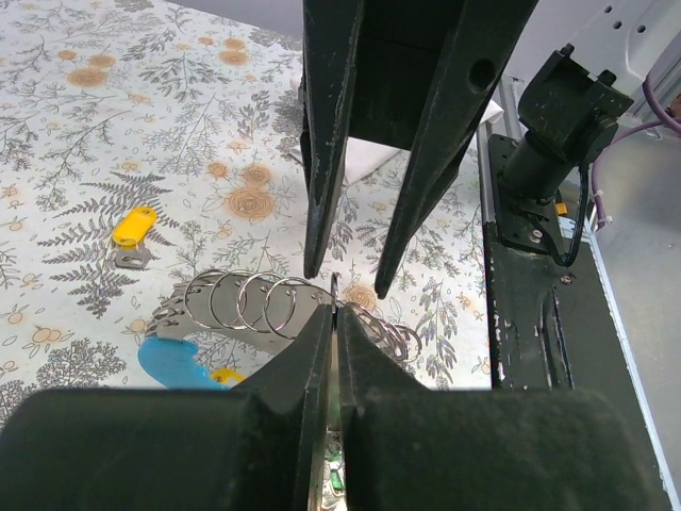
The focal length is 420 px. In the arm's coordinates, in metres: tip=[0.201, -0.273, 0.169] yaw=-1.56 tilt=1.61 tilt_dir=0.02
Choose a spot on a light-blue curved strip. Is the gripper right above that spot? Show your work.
Light-blue curved strip: pixel (170, 364)
Spot straight below the gripper: (291, 450)
Error right in the image ≈ -0.086 m
Error up in the image ≈ 0.050 m
Image right, in the arm's axes = (cos(yaw), sin(yaw)) = (cos(-1.56), sin(-1.56)) = (0.011, -1.000)
Image up, in the arm's axes = (-sin(yaw), cos(yaw)) = (1.000, 0.011)
Move = error right * image right + error up * image up = -0.086 * (0.011, -1.000) + 0.050 * (1.000, 0.011) = (0.049, 0.087) m
Target = tip + move = (0.201, -0.273) + (0.049, 0.087) = (0.250, -0.186) m
Length of the move = sqrt(0.049^2 + 0.087^2) = 0.100 m
Lined up (within 0.02 m)? 0.100 >= 0.02, so no
